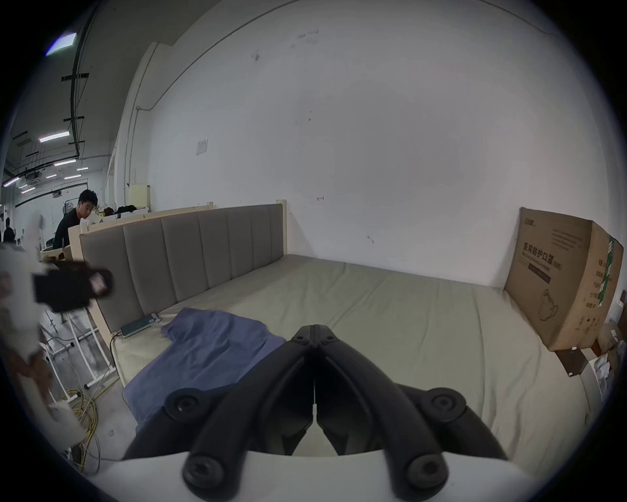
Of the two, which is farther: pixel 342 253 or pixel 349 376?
pixel 342 253

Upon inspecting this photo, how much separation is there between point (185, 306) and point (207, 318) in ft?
0.59

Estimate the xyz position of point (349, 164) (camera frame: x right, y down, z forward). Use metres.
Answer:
(0.212, -0.514, 1.008)

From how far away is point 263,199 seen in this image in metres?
1.34

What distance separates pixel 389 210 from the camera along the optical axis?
0.98 meters

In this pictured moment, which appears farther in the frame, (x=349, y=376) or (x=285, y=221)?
(x=285, y=221)

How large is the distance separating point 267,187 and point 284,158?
250 mm

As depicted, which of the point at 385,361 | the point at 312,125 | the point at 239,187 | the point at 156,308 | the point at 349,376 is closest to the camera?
the point at 349,376

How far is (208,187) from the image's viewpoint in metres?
1.61

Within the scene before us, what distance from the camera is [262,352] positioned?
423 mm

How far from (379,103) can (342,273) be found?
40.53 inches

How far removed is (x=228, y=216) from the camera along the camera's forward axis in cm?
81.4

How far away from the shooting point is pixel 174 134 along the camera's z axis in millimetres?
1799

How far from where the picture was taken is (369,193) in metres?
1.00

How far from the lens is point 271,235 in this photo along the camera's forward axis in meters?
1.13

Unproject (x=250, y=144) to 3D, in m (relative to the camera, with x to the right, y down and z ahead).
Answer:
(-0.506, -0.851, 1.277)

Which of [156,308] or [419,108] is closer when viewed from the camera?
[156,308]

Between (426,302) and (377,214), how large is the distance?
1.813 ft

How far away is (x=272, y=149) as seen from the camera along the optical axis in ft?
3.94

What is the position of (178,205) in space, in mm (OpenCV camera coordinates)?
(-1790, -605, 2003)

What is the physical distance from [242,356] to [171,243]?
0.49 m

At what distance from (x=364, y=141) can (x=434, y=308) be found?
37.00 inches

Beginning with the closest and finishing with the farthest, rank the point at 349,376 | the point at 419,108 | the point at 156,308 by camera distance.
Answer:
the point at 349,376
the point at 156,308
the point at 419,108
